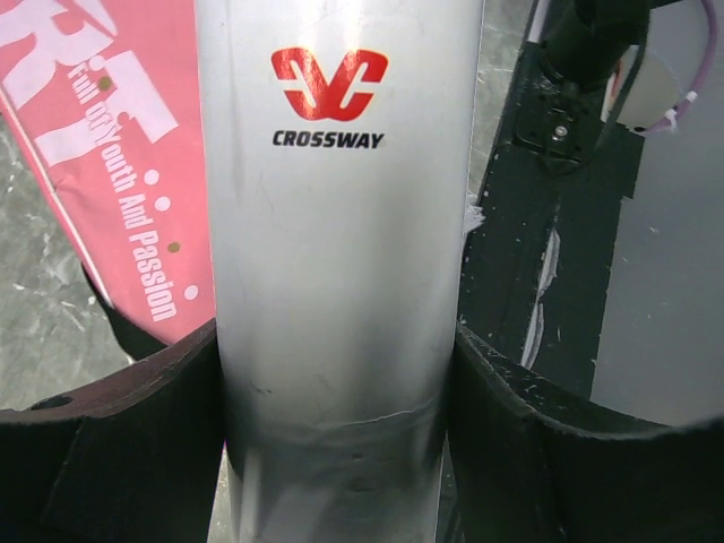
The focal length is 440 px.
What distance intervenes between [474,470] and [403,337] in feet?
0.116

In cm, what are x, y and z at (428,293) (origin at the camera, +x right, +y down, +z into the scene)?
(1.4, 0.4, 9.4)

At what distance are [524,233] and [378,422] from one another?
11.76 inches

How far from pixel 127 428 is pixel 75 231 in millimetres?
295

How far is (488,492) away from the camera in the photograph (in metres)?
0.088

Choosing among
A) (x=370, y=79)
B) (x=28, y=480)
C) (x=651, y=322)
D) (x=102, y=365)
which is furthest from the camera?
(x=651, y=322)

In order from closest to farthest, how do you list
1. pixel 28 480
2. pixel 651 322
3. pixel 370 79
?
pixel 28 480 < pixel 370 79 < pixel 651 322

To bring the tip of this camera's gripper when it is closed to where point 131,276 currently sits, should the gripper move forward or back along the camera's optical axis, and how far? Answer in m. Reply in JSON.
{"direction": "forward", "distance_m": 0.149}

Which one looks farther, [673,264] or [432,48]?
[673,264]

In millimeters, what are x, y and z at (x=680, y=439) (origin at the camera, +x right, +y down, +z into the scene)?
(30, 15, 40)

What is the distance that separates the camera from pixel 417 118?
0.265 ft

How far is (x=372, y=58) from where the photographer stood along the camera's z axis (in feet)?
0.248

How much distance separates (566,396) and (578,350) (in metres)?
0.277

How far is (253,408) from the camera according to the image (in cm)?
10.0

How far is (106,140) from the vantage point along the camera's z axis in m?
0.338

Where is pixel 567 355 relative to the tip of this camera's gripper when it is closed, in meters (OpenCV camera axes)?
(0.160, 0.043, 0.180)

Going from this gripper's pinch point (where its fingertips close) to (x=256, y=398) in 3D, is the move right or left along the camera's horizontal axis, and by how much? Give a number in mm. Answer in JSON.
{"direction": "left", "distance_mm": 17}

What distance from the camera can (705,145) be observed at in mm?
391

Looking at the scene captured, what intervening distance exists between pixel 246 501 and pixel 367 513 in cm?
3.1

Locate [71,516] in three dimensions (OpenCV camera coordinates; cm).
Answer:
(-4.1, 3.5, 6.3)

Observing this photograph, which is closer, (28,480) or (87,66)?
(28,480)

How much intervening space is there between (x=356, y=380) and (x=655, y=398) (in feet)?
1.067

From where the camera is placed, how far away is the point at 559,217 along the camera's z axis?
14.30 inches

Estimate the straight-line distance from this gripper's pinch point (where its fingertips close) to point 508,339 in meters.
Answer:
0.219

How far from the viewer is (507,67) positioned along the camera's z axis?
1.354 feet

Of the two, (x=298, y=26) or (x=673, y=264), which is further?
(x=673, y=264)

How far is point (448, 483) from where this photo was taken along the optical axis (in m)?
0.304
